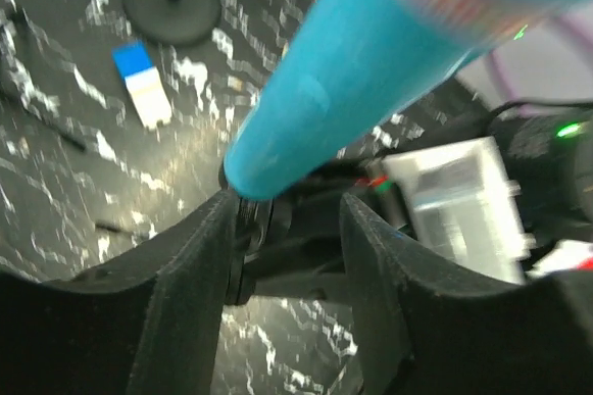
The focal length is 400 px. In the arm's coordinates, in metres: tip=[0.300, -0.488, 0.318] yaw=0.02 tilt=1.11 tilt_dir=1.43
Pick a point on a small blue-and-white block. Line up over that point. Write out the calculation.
Small blue-and-white block: at (141, 78)
Going straight down, the gripper lands at: (255, 211)
Error right in the image ≈ -0.072 m
Error up in the image ≈ 0.139 m
Image right, in the arm's axes = (cos(yaw), sin(yaw)) = (cos(0.02), sin(0.02)) = (1.000, 0.020)
Image up, in the arm's axes = (-sin(yaw), cos(yaw)) = (-0.020, 1.000)
Move = error right * image right + error up * image up = -0.072 * (1.000, 0.020) + 0.139 * (-0.020, 1.000) = (-0.075, 0.138) m
Goal = tip + move = (0.300, -0.488) + (-0.075, 0.138) = (0.225, -0.350) m
Distance to move = sqrt((-0.075)^2 + 0.138^2) = 0.157 m
Lined up already (within 0.02 m)? 0.157 >= 0.02, so no
